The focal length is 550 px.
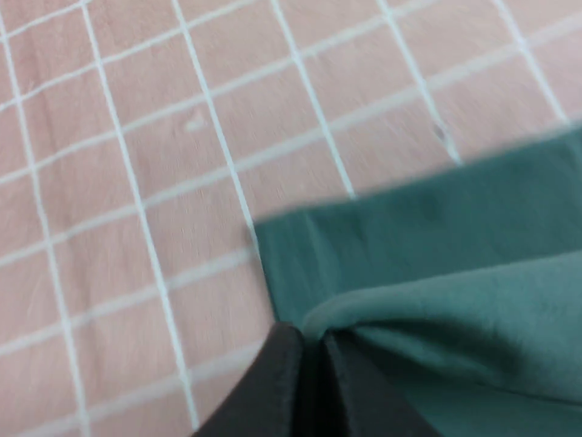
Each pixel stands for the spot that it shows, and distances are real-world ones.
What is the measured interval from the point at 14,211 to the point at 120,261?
0.069 meters

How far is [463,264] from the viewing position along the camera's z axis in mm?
246

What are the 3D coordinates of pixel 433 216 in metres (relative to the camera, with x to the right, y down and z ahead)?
(0.066, -0.001, 0.255)

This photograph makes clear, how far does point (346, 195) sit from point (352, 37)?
8.5 centimetres

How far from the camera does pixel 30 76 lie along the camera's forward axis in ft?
1.037

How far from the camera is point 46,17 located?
325 mm

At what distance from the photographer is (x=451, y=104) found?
0.264 metres

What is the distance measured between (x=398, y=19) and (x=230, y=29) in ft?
0.293

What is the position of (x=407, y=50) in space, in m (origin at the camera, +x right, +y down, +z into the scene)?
(0.059, -0.085, 0.276)

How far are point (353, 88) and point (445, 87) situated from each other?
4.5cm

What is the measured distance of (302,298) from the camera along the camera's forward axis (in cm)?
25.5

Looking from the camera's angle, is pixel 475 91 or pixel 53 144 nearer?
pixel 475 91

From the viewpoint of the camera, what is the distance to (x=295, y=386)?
0.294 feet

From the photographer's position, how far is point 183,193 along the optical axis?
277 mm

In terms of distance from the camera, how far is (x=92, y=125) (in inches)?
11.75

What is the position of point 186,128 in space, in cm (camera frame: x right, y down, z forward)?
(-5.5, -4.7, 28.7)

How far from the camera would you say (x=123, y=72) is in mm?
304

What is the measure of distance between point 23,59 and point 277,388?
304 millimetres

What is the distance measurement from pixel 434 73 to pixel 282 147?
0.273ft

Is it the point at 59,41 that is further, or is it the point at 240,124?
the point at 59,41

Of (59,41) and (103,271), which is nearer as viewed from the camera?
(103,271)
